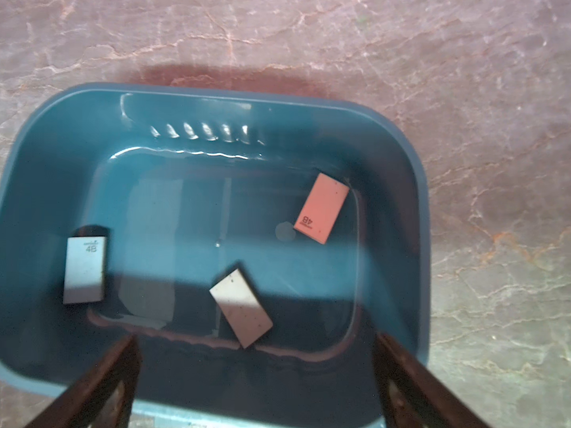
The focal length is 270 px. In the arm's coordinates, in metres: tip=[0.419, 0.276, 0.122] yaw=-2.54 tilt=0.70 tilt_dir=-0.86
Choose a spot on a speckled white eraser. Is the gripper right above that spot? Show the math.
Speckled white eraser: at (245, 314)
Where the gripper would land: (269, 312)
Error right in the picture ≈ -0.017 m
Error up in the picture ≈ -0.002 m
Picture right, in the arm's axes = (cos(yaw), sin(yaw)) = (cos(-2.54), sin(-2.54)) = (-0.824, -0.566)
Picture up, in the arm's axes = (-sin(yaw), cos(yaw)) = (0.566, -0.824)
Move = error right * picture right + error up * picture up = -0.017 * (-0.824, -0.566) + (-0.002) * (0.566, -0.824) = (0.013, 0.011) m
New position = tip + move = (0.419, 0.276) + (0.013, 0.011) = (0.432, 0.287) m
Distance to move = sqrt(0.013^2 + 0.011^2) = 0.017 m
Lined up (within 0.02 m)? 0.017 < 0.02, so yes
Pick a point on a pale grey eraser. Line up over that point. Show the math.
Pale grey eraser: at (84, 268)
Where the gripper would land: (269, 312)
Error right in the picture ≈ -0.136 m
Error up in the picture ≈ 0.027 m
Picture right, in the arm's axes = (cos(yaw), sin(yaw)) = (cos(-2.54), sin(-2.54)) = (-0.824, -0.566)
Picture up, in the arm's axes = (-sin(yaw), cos(yaw)) = (0.566, -0.824)
Move = error right * picture right + error up * picture up = -0.136 * (-0.824, -0.566) + 0.027 * (0.566, -0.824) = (0.127, 0.055) m
New position = tip + move = (0.419, 0.276) + (0.127, 0.055) = (0.546, 0.331) m
Distance to move = sqrt(0.127^2 + 0.055^2) = 0.138 m
Lined up already (within 0.02 m)? 0.138 >= 0.02, so no
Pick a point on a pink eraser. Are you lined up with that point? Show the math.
Pink eraser: at (327, 196)
Where the gripper would land: (269, 312)
Error right in the picture ≈ 0.044 m
Error up in the picture ≈ 0.077 m
Picture right, in the arm's axes = (cos(yaw), sin(yaw)) = (cos(-2.54), sin(-2.54)) = (-0.824, -0.566)
Picture up, in the arm's axes = (-sin(yaw), cos(yaw)) = (0.566, -0.824)
Move = error right * picture right + error up * picture up = 0.044 * (-0.824, -0.566) + 0.077 * (0.566, -0.824) = (0.007, -0.088) m
New position = tip + move = (0.419, 0.276) + (0.007, -0.088) = (0.426, 0.188) m
Distance to move = sqrt(0.007^2 + (-0.088)^2) = 0.088 m
Lined up (within 0.02 m)? 0.088 >= 0.02, so no
